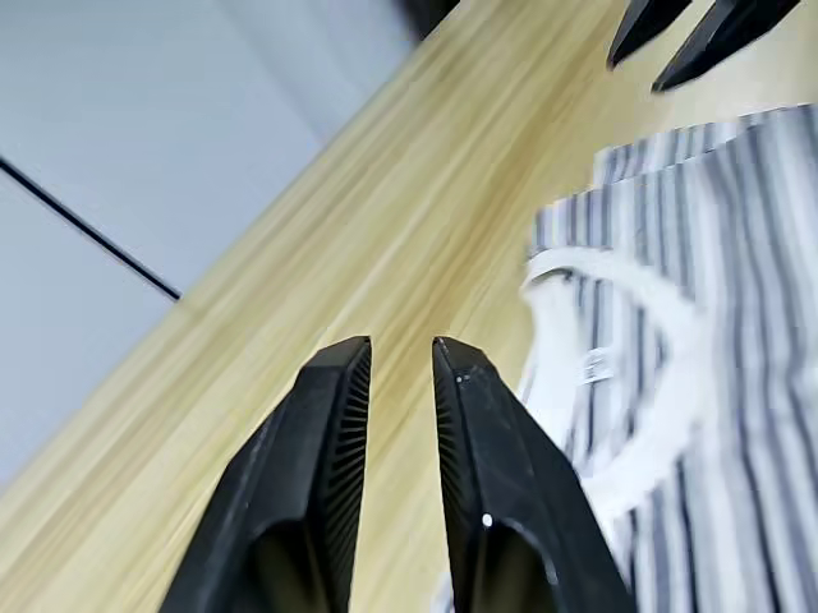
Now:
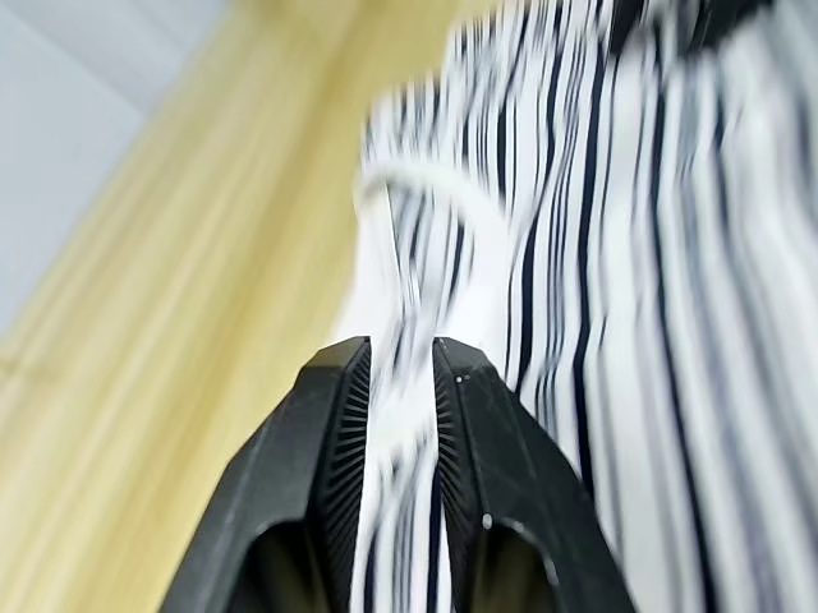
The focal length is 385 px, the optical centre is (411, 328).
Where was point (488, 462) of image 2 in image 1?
on the gripper
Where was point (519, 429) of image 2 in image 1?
on the gripper
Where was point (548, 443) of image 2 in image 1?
on the gripper
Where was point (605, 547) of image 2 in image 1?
on the gripper
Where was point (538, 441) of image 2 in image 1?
on the gripper
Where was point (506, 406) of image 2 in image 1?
on the gripper
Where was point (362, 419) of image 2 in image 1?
on the gripper
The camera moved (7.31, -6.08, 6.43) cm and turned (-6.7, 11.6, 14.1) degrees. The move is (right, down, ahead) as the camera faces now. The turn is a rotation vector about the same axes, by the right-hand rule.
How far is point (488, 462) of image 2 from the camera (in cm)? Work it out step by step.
In image 1: it moves with the camera, so can't triangulate
Depth by eye ≈ 5.7 cm
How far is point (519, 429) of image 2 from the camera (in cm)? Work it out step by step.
In image 1: it moves with the camera, so can't triangulate
Depth by eye ≈ 6.2 cm
